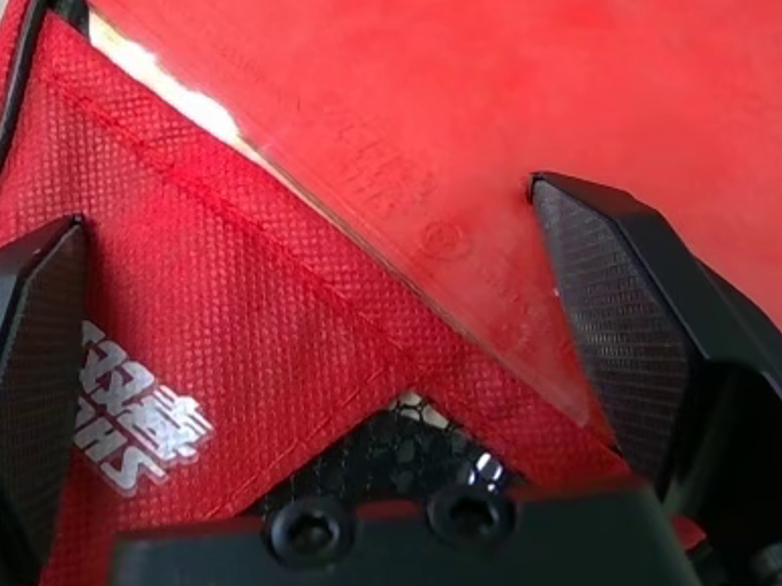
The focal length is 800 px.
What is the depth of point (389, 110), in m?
0.157
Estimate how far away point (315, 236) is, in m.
0.147
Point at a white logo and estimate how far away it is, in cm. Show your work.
Pixel: (136, 428)
Edges: (89, 457), (152, 373)
Span in the image = √((152 - 89)² + (457 - 373)²) = 105 px
Physical span ≈ 1.7 cm
Distance from the camera = focal length × physical span / span in the image = 800 × 1.7 / 105 = 13.0 cm
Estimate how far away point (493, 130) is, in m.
0.156
